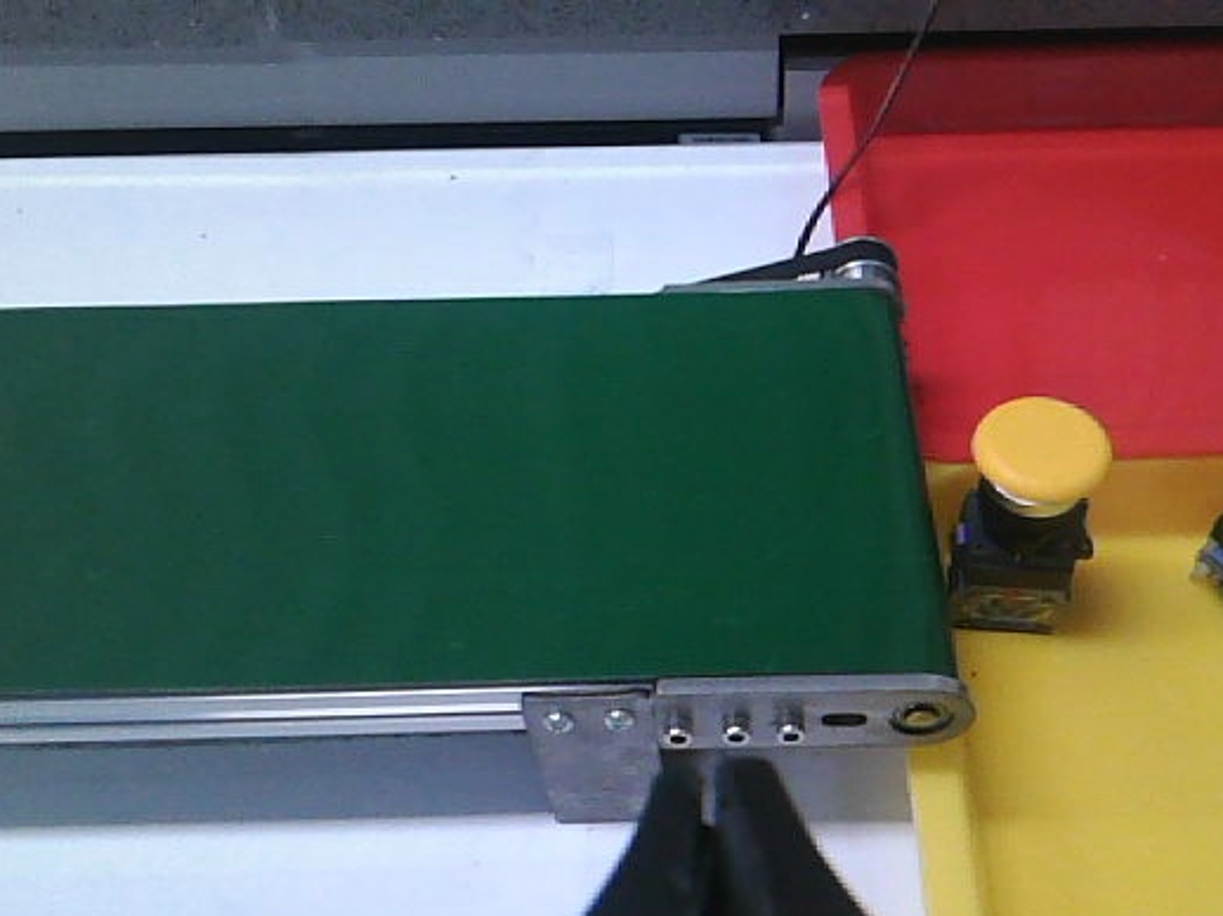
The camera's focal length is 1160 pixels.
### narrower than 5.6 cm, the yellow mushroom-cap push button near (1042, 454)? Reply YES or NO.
YES

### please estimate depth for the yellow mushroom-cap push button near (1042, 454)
That's 32.4 cm.

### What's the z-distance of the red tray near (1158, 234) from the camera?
About 50.6 cm from the camera.

